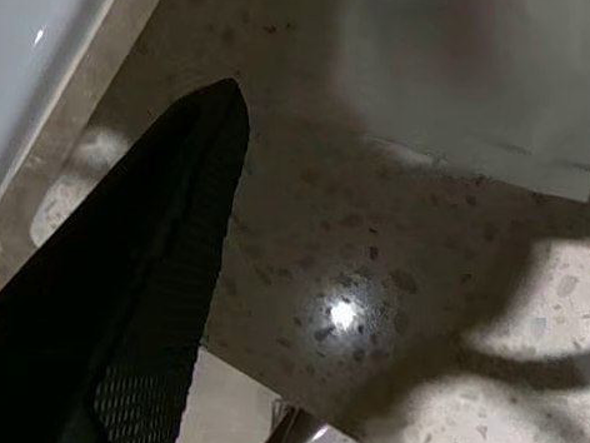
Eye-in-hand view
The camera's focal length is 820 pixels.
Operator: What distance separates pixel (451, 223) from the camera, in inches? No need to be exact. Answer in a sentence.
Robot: From the viewpoint of this photo, pixel (451, 223) is 7 inches away.
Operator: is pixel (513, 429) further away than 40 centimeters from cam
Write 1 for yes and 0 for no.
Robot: 0
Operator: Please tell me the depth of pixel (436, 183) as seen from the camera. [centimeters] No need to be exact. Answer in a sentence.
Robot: The distance from the camera to pixel (436, 183) is 17 centimeters.
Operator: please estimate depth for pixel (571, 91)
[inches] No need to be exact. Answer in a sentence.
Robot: From where the picture was taken, pixel (571, 91) is about 5 inches away.
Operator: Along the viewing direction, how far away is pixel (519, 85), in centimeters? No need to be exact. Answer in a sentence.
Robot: The z-distance from the camera to pixel (519, 85) is 14 centimeters.
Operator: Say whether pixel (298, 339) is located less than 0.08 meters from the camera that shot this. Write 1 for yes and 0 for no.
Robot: 0
